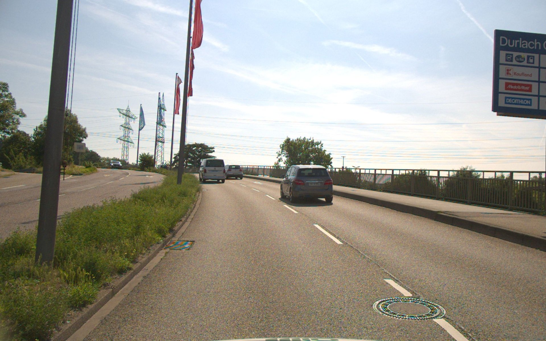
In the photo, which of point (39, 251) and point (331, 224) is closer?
point (39, 251)

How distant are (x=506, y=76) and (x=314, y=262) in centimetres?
747

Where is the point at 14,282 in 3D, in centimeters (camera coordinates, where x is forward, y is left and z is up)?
(459, 262, -109)

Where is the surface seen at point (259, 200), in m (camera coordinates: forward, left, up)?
(21.01, 0.82, -1.41)

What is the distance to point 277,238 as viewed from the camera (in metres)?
10.0

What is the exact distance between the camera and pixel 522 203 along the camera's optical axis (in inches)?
557

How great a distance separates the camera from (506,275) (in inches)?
259

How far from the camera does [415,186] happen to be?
861 inches

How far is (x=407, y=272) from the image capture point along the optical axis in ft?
22.0

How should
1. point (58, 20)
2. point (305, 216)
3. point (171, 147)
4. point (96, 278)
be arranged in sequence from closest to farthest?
point (96, 278)
point (58, 20)
point (305, 216)
point (171, 147)

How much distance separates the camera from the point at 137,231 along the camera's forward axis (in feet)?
27.1

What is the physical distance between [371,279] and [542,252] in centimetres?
392

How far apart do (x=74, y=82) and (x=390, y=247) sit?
618 cm

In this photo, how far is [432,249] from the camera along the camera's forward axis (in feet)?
28.3

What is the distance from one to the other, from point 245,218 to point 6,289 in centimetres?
961

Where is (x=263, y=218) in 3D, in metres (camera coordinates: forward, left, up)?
(13.74, 0.42, -1.46)

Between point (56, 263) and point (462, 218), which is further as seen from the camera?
point (462, 218)

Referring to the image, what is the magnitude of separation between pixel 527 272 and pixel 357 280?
259 cm

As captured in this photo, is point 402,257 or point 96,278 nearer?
point 96,278

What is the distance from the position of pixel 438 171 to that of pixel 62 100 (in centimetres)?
1667

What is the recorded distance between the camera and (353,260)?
25.2ft

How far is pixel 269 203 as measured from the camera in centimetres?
1889

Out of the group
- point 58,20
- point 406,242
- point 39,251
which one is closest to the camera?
point 58,20
